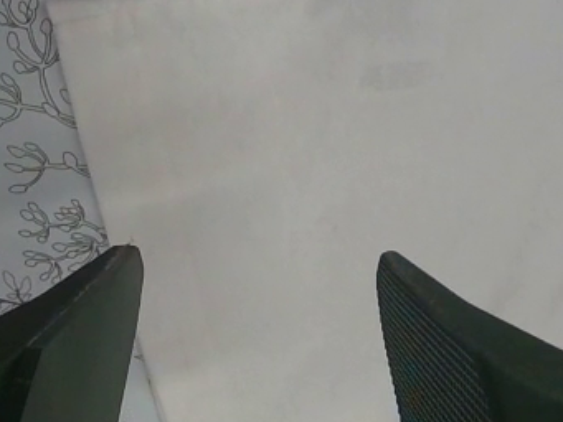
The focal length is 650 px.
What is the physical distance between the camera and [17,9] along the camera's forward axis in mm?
198

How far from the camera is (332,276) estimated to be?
0.249 metres

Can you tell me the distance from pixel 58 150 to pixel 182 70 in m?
0.049

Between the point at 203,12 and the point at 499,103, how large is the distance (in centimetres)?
11.6

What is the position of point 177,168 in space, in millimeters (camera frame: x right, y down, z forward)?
(-36, -15, 224)

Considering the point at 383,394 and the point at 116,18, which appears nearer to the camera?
the point at 116,18

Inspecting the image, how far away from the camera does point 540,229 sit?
265 mm

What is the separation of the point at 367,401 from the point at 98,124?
0.153 m

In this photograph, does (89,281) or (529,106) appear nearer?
(89,281)

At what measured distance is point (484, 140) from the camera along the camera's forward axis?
0.815 ft

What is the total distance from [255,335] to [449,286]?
0.264ft

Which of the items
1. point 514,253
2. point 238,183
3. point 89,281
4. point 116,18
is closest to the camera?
point 89,281

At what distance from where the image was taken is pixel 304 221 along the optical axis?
0.788 feet

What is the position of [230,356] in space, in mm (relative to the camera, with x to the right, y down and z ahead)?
(-20, 55, 248)

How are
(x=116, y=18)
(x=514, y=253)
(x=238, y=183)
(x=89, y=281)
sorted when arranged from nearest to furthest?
(x=89, y=281) < (x=116, y=18) < (x=238, y=183) < (x=514, y=253)

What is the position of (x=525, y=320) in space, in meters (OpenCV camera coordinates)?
(0.102, 0.046, 0.276)

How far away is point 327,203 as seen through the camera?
0.240 metres

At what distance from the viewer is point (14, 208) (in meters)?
0.214

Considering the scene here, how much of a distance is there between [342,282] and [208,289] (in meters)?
0.051

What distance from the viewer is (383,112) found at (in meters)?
0.236

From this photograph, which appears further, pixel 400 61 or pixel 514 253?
pixel 514 253

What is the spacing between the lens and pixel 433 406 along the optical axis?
10.1 centimetres

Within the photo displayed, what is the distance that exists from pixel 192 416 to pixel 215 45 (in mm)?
140
